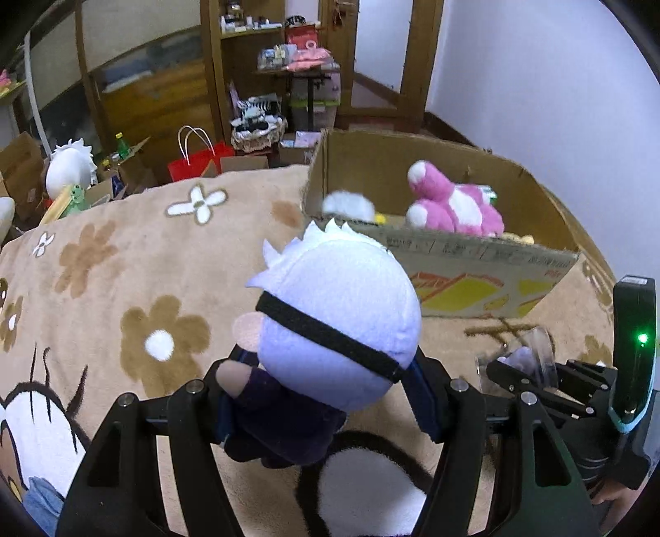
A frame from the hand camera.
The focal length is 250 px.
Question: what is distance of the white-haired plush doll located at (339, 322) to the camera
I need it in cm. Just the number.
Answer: 7.1

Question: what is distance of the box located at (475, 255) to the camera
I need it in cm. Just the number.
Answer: 15.0

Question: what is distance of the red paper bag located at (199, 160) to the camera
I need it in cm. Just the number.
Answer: 69.6

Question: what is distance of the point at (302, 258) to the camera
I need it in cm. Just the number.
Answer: 8.0

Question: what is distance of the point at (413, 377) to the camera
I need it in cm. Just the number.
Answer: 8.3

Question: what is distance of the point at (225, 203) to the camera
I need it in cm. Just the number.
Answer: 32.1

